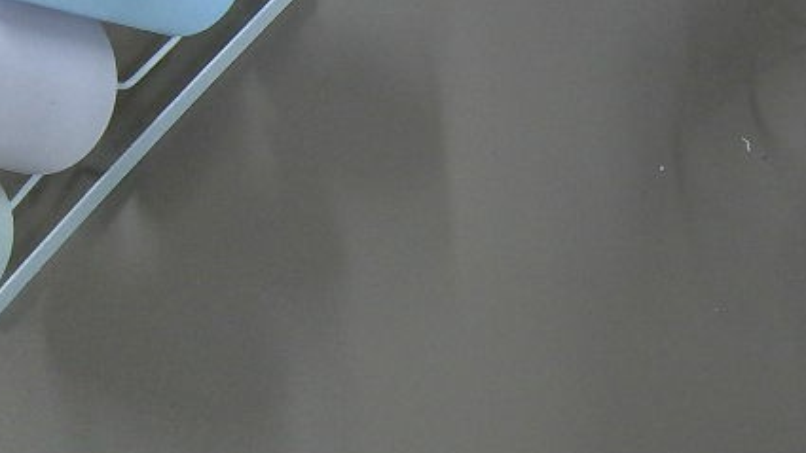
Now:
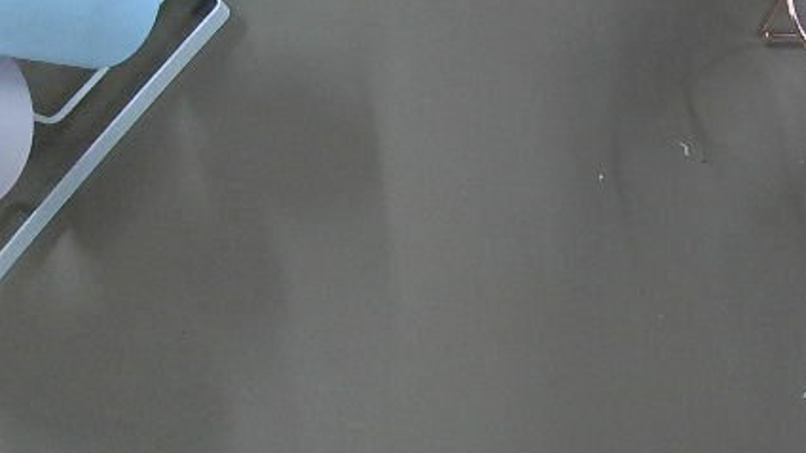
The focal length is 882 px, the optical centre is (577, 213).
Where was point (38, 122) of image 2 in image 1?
[116, 86]
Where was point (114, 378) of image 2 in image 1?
[173, 344]
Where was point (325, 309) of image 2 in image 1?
[383, 287]
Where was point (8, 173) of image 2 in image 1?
[88, 135]
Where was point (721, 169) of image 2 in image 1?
[782, 166]
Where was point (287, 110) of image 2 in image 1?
[353, 88]
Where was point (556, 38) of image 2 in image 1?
[622, 28]
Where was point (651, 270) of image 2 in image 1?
[708, 263]
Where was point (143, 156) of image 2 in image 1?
[210, 126]
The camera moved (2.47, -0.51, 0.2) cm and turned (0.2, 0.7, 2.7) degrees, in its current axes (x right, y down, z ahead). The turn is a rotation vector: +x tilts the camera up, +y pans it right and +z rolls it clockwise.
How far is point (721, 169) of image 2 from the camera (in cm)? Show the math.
In image 1: (782, 166)
Lens distortion: small
Without the rotation = (782, 166) rotated by (-0.2, -0.7, -2.7) degrees = (768, 160)
Parallax in x = 768 - 721 = 47 px
Pixels from centre = 768 - 577 = 191 px
Depth = (focal length × move right - pixels from centre × move ahead) / parallax = (882 × 2.47 - 191 × 0.2) / 47 = (2178.54 - 38.2) / 47 = 2140.34 / 47 = 45.5 cm
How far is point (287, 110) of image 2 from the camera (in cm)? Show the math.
In image 1: (353, 88)
Lens distortion: small
Without the rotation = (353, 88) rotated by (-0.2, -0.7, -2.7) degrees = (336, 102)
Parallax in x = 336 - 287 = 49 px
Pixels from centre = 336 - 577 = -241 px
Depth = (focal length × move right - pixels from centre × move ahead) / parallax = (882 × 2.47 - (-241) × 0.2) / 49 = (2178.54 - (-48.2)) / 49 = 2226.74 / 49 = 45.4 cm
